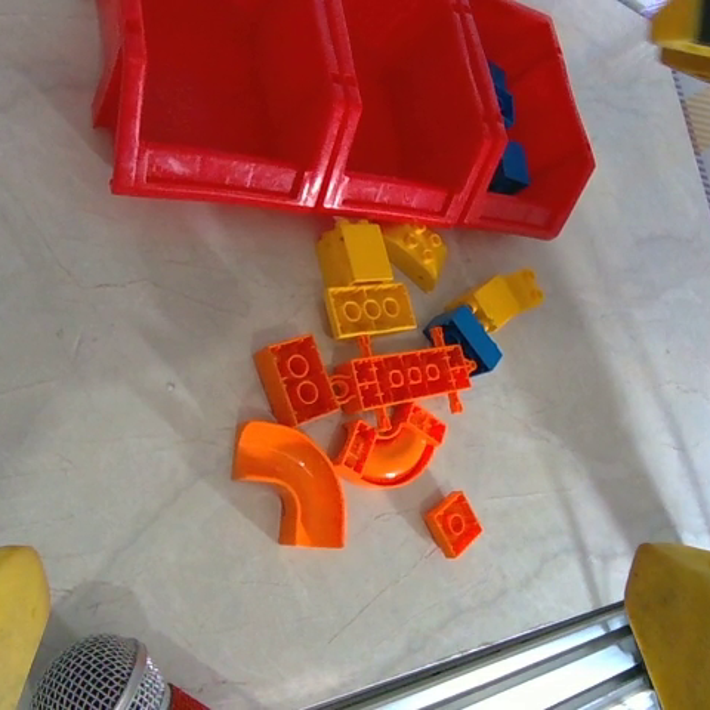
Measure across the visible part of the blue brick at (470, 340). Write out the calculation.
Actual size ≈ 5.3 cm
Opposite edges: (439, 315), (497, 362)
Apparent size = sqrt((497 - 439)^2 + (362 - 315)^2) = 75 px
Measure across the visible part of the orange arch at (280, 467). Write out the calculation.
Actual size ≈ 8.8 cm
Opposite edges: (247, 421), (339, 548)
Apparent size = sqrt((339 - 247)^2 + (548 - 421)^2) = 157 px
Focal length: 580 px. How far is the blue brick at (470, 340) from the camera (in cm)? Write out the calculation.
Depth = focal length * actual size / apparent size = 580 * 5.3 / 75 = 41.0 cm
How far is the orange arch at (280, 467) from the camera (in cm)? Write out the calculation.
Depth = focal length * actual size / apparent size = 580 * 8.8 / 157 = 32.5 cm
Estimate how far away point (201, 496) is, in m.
0.306
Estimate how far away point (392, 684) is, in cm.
33.9
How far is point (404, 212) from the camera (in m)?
0.393
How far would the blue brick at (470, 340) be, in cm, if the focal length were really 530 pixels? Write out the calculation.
Depth = focal length * actual size / apparent size = 530 * 5.3 / 75 = 37.5 cm
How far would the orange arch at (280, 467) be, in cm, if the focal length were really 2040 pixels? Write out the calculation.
Depth = focal length * actual size / apparent size = 2040 * 8.8 / 157 = 114.3 cm
